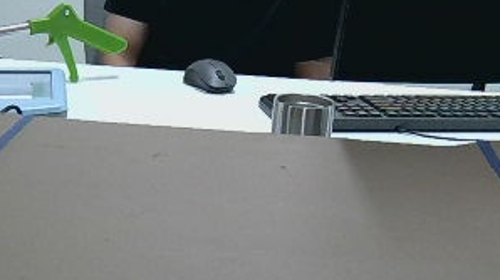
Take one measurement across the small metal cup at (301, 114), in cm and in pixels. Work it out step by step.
Actual span ≈ 5.5 cm
Opposite edges: (272, 114), (333, 114)
Span in pixels = 333 − 272 = 61 px
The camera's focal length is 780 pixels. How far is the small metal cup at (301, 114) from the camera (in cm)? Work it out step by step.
Distance = focal length × actual span ÷ span in pixels = 780 × 5.5 ÷ 61 = 70.3 cm
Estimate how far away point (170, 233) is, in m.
0.48
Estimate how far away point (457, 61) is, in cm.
76.4
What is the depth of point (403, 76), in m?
0.76
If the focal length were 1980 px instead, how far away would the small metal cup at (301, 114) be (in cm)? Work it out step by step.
Distance = focal length × actual span ÷ span in pixels = 1980 × 5.5 ÷ 61 = 178.5 cm
